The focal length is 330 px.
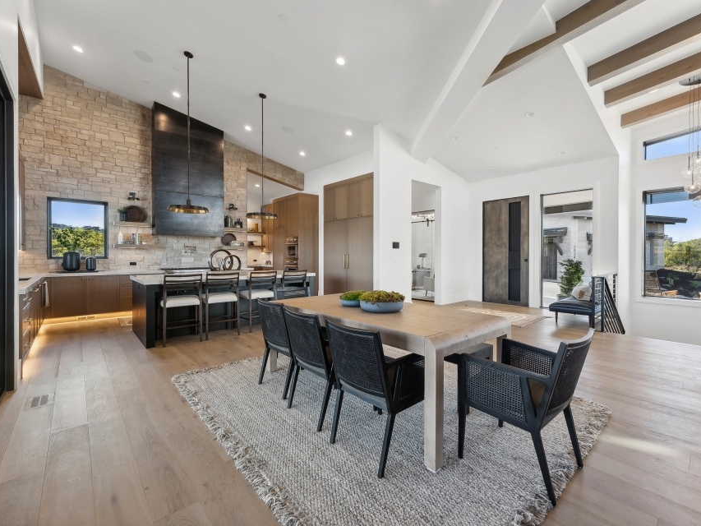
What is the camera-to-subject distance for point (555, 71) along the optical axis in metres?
4.12

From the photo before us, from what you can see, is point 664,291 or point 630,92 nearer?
point 630,92

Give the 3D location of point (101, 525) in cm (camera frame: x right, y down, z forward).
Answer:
(-103, 109, 140)

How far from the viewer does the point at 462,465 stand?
1.72m

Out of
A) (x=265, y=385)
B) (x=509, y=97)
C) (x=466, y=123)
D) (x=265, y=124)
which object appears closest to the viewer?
(x=265, y=385)

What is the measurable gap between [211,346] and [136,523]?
283 centimetres

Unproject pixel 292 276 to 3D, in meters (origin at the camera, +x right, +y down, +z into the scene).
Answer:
(-0.88, 0.21, 5.07)

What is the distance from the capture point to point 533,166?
22.1 feet

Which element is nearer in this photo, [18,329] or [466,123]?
[18,329]

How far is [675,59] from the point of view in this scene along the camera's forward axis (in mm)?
4362

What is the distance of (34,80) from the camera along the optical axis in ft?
16.7

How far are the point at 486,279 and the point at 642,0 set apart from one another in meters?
5.71

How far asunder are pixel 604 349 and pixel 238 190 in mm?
7599

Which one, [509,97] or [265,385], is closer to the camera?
[265,385]

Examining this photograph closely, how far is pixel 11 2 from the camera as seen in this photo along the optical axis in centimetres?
274

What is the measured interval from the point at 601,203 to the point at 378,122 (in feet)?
14.5

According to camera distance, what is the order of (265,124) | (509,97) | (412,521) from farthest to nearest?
1. (265,124)
2. (509,97)
3. (412,521)

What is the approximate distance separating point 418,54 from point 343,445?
4.19 meters

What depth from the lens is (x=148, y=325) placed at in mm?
4086

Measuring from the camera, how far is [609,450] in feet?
6.02

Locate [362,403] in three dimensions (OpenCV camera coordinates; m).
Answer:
(0.10, 1.07, 2.50)

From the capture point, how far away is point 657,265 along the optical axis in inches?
239

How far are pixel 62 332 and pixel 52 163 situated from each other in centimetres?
310
